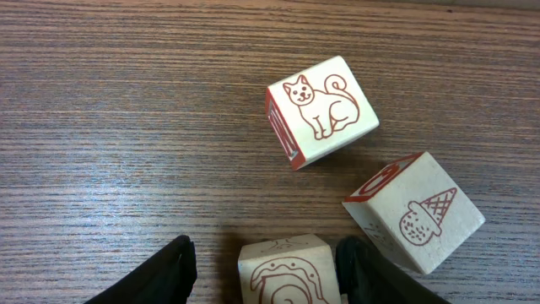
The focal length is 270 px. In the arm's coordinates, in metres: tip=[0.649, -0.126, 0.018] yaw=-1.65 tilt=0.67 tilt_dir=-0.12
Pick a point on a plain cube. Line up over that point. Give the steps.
Plain cube: pixel (285, 266)
Spot straight below the gripper: (267, 249)
Gap right in the picture: about 0.005 m
Gap up in the picture: about -0.004 m
Picture right, in the arm's axes = (cos(yaw), sin(yaw)) = (cos(-1.65), sin(-1.65)) = (-0.079, -0.997)
Picture up, in the arm's axes = (-sin(yaw), cos(yaw)) = (0.997, -0.079)
Move = gap right * picture right + gap up * picture up = 0.005 * (-0.079, -0.997) + (-0.004) * (0.997, -0.079) = (-0.004, -0.005) m
Target = tip + move = (0.649, -0.126) + (-0.004, -0.005) = (0.645, -0.131) m
Distance to move = sqrt((-0.004)^2 + (-0.005)^2) = 0.006 m
Lined up already (within 0.02 m)? 0.006 < 0.02, so yes
